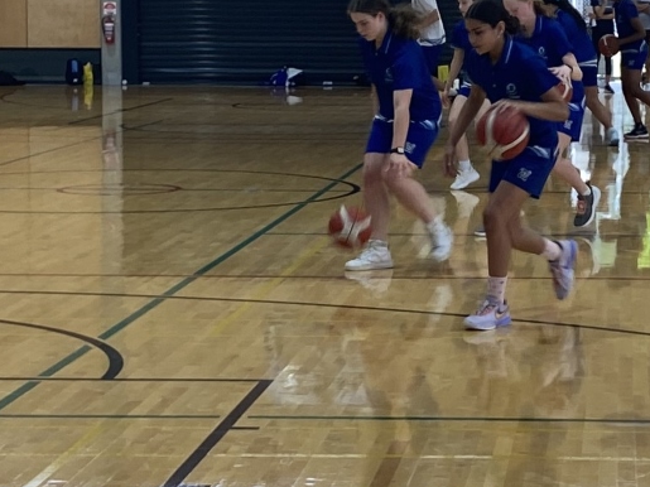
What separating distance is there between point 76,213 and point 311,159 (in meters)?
4.78

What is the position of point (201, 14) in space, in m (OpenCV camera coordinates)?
(-1.95, -3.62, 29.96)

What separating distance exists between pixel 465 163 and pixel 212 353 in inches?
300

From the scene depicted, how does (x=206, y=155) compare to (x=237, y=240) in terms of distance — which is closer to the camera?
(x=237, y=240)

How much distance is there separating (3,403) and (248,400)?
0.99 m

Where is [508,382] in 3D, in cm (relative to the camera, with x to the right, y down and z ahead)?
(76, 58, 805)

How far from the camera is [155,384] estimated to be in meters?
8.00

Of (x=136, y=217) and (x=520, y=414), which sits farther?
(x=136, y=217)

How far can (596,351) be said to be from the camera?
876 centimetres

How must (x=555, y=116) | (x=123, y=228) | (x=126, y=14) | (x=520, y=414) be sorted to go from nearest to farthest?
(x=520, y=414) → (x=555, y=116) → (x=123, y=228) → (x=126, y=14)

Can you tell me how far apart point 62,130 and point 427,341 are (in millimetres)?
12889

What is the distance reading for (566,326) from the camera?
30.8ft

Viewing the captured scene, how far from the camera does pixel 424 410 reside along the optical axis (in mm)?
7516

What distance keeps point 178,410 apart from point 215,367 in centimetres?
87

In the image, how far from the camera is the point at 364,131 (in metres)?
21.6

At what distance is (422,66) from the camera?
35.7 feet

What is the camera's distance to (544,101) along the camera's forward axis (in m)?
9.20

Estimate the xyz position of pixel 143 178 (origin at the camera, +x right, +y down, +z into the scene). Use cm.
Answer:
(-155, -56, 1619)

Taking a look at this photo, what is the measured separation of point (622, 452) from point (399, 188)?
4.04 metres

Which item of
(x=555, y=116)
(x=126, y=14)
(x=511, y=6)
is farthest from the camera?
(x=126, y=14)

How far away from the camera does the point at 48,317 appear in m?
9.52

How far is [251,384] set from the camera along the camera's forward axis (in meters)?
8.04

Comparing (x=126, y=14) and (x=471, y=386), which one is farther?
(x=126, y=14)
